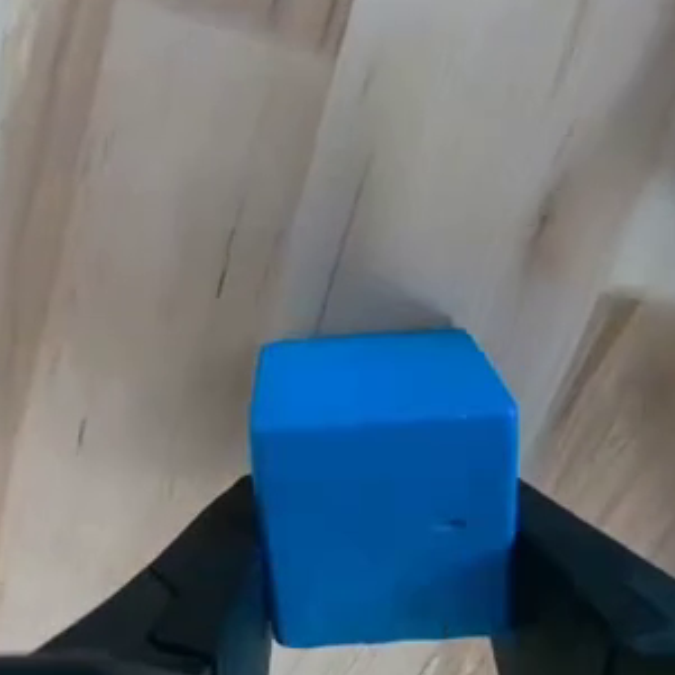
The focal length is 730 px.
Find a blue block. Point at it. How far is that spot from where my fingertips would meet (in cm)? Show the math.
Where the fingertips would meet: pixel (369, 507), depth ≈ 10.9 cm
Blue block: pixel (384, 409), depth ≈ 8.2 cm
Ahead = object depth − fingertip depth = 8.2 − 10.9 = -2.7 cm
Right of the fingertips ≈ -0.1 cm
Down from the fingertips ≈ -1.6 cm
Total distance = √(ahead² + right² + down²) = √((-2.7)² + (-0.1)² + (-1.6)²) = 3.1 cm
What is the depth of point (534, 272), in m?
0.10
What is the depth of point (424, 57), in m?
0.10
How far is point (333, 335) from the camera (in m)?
0.11
